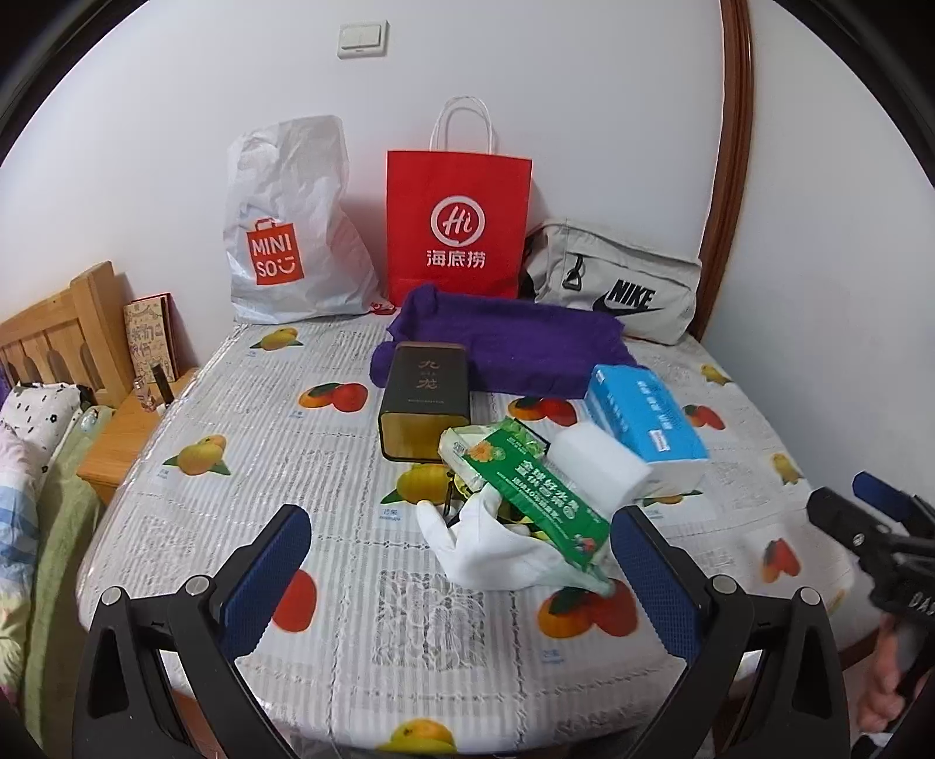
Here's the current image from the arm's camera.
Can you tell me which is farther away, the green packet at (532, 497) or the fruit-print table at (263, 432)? the fruit-print table
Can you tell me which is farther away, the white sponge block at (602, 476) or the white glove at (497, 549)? the white sponge block
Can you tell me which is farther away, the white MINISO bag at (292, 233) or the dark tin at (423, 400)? the white MINISO bag
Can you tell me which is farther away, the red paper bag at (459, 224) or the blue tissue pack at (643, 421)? the red paper bag
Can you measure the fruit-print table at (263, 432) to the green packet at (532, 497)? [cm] approximately 28.4 cm
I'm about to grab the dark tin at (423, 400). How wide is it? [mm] approximately 78 mm
